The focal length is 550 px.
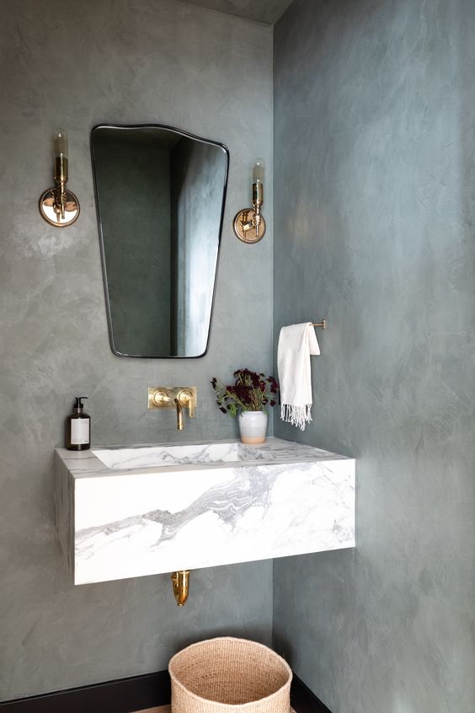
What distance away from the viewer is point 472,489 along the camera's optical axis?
1.24 metres

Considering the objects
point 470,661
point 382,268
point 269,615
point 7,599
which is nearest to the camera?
point 470,661

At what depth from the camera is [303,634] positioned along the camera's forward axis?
199 cm

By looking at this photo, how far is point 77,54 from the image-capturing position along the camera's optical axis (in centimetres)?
203

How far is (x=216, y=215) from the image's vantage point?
2225 mm

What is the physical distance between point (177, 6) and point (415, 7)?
114 cm

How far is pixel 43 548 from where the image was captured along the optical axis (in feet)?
6.38

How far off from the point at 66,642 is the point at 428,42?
86.5 inches

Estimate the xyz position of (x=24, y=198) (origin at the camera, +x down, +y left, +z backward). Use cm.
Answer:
(-56, 75, -195)

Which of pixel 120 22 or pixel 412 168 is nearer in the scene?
pixel 412 168

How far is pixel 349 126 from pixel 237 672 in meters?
1.92

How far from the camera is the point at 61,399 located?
6.48ft

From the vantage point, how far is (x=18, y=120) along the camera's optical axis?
194cm

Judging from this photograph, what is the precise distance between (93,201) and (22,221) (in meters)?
0.26

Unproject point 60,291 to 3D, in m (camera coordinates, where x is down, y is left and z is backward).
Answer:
(-0.24, 0.64, -1.99)

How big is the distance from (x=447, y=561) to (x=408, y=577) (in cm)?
17

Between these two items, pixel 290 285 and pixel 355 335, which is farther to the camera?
pixel 290 285

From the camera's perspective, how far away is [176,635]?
212 cm

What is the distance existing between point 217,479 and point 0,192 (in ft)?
4.11

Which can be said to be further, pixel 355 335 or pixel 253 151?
pixel 253 151

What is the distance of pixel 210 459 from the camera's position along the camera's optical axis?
2117mm

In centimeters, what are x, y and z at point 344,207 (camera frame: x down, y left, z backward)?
(-48, -34, -176)

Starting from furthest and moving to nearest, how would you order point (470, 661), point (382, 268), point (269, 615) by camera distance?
point (269, 615), point (382, 268), point (470, 661)
